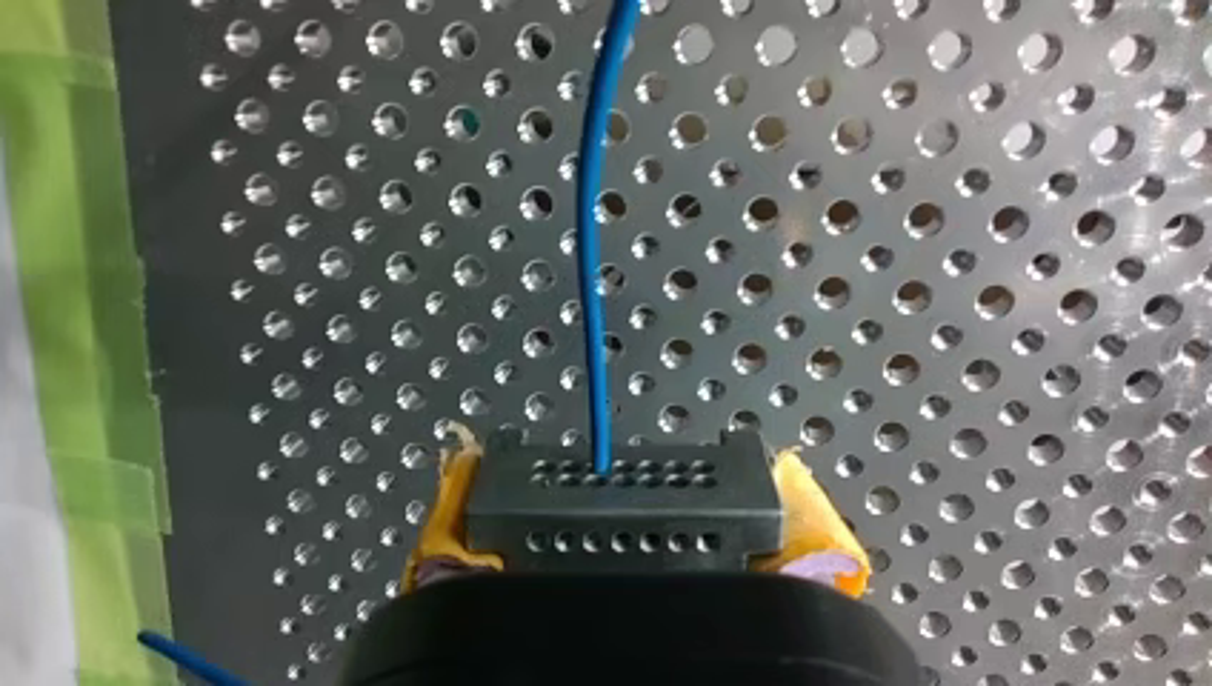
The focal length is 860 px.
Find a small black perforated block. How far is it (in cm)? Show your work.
Location: (684, 513)
Endpoints: (470, 501), (778, 501)
Size in pixels = 778 - 470 = 308 px
Physical size ≈ 4.3 cm
Depth = focal length × physical size / size in pixels = 860 × 4.3 / 308 = 12.0 cm
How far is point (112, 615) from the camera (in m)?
0.311
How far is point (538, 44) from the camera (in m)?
0.218
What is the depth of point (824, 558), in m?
0.119
